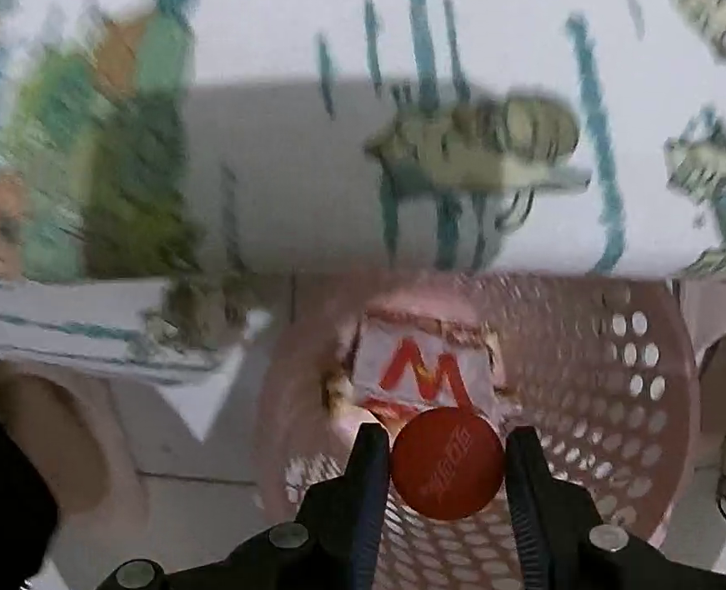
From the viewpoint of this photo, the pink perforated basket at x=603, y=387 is 326mm away.
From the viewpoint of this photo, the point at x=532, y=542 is 82mm away.
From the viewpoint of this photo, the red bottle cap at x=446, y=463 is 113mm away.
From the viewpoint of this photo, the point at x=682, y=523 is 486mm away.
